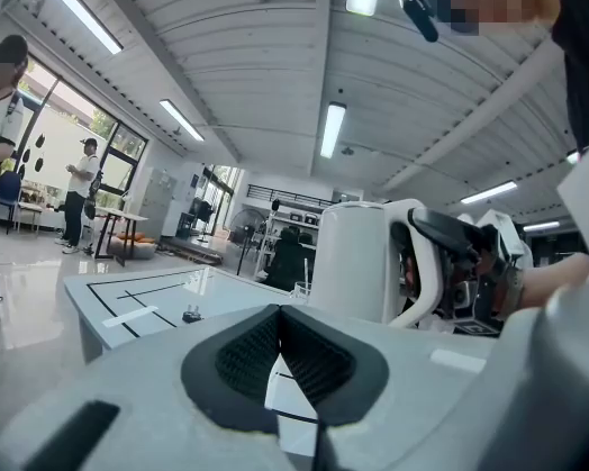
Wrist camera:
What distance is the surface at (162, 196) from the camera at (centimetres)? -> 341 cm or so.
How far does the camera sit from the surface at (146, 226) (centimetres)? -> It's roughly 316 cm from the lens.
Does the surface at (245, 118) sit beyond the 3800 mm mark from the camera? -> no
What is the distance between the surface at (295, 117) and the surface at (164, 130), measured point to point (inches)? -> About 133 in, straight-line.
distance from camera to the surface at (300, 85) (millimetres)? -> I'd say 1668 mm.
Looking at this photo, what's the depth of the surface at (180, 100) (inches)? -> Estimated at 80 in.
